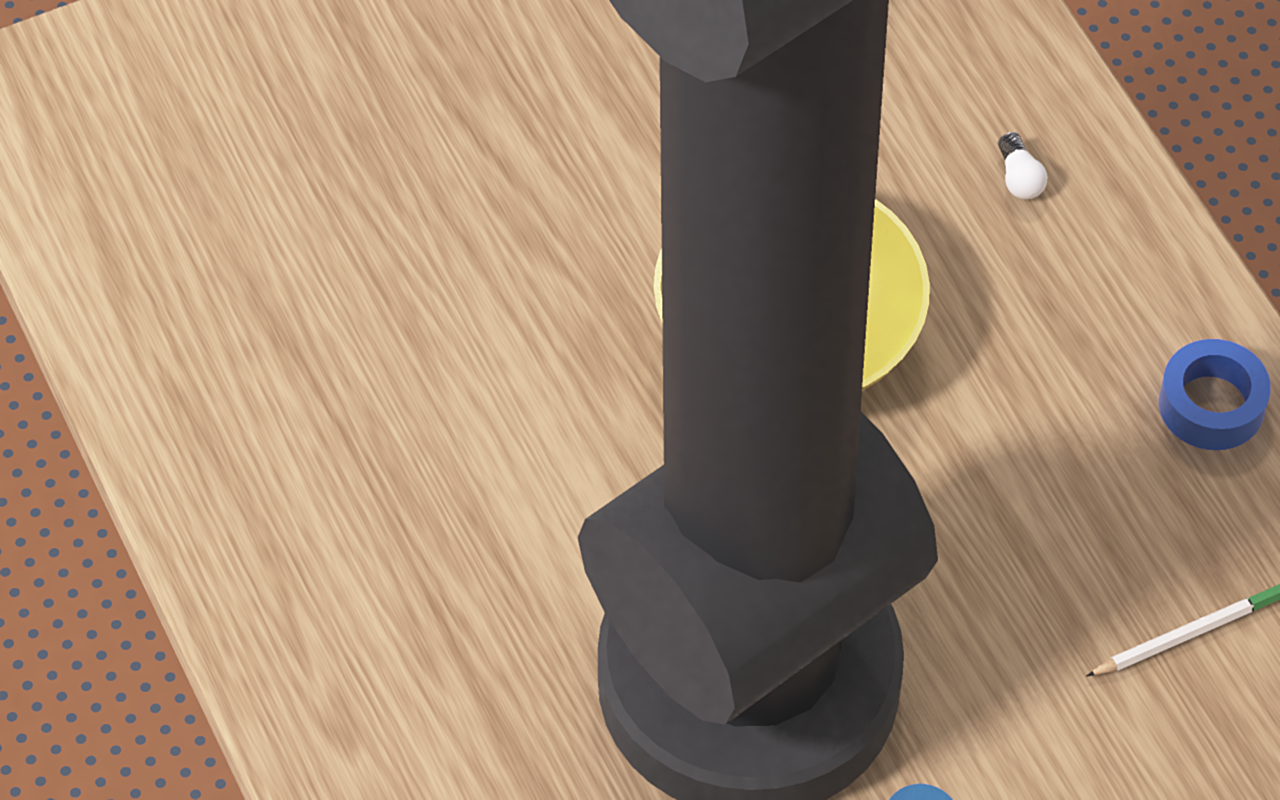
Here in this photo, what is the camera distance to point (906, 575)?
61.94 inches

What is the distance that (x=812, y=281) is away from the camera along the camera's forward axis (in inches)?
53.55

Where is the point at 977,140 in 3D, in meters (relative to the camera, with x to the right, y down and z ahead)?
(0.166, -0.128, 1.850)

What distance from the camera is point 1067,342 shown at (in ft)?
5.863

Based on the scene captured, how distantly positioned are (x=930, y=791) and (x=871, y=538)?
11.2 cm

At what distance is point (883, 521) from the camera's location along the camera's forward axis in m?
1.552

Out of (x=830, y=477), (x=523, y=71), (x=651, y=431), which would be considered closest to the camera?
(x=830, y=477)

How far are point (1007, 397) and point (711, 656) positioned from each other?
0.297 m

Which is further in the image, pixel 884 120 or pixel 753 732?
pixel 884 120

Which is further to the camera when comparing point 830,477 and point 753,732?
point 753,732

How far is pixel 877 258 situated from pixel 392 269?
0.763 ft

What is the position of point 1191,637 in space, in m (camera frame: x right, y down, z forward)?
(0.249, 0.107, 1.697)

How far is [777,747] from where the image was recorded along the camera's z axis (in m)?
1.631

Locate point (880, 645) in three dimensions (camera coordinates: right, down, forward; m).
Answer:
(0.106, 0.108, 1.659)

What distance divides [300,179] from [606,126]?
15.3 centimetres

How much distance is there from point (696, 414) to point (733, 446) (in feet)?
0.063

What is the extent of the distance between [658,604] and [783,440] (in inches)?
5.29

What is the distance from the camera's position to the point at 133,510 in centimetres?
173.4

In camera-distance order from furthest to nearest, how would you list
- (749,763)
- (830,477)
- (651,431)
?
(651,431)
(749,763)
(830,477)

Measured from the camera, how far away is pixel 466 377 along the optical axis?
5.821ft

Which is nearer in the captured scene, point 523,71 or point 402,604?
point 402,604

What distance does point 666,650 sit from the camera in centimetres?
157.4

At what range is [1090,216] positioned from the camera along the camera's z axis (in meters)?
1.826
